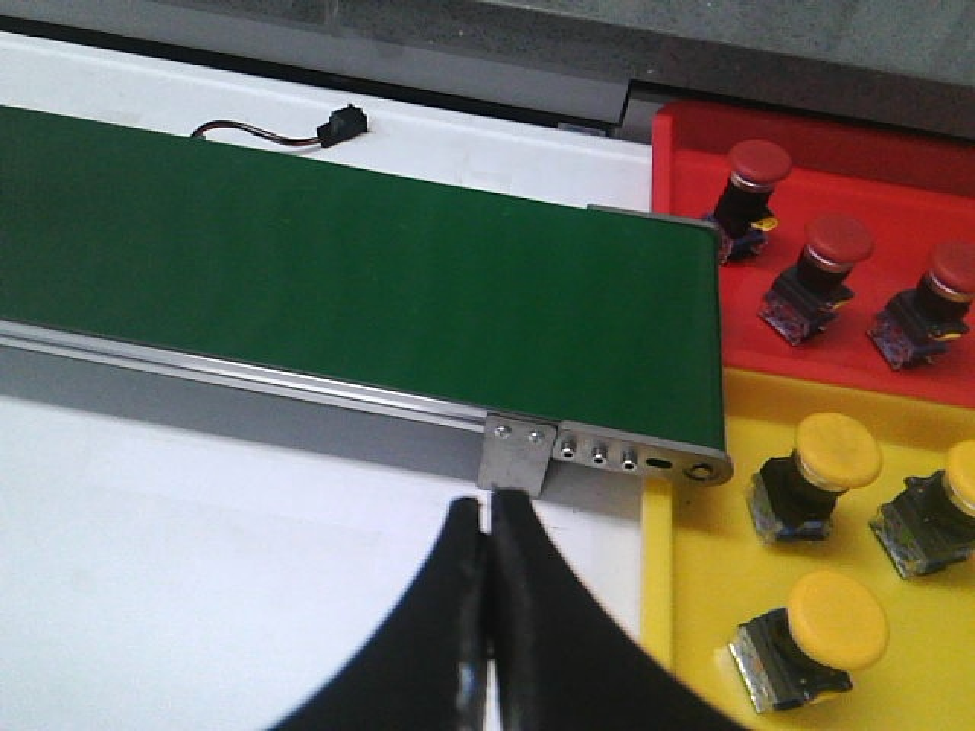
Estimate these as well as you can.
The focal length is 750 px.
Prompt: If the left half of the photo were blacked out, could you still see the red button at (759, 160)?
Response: Yes.

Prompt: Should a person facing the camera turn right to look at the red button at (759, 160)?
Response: No.

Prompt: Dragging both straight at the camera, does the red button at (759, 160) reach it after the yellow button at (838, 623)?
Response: Yes.

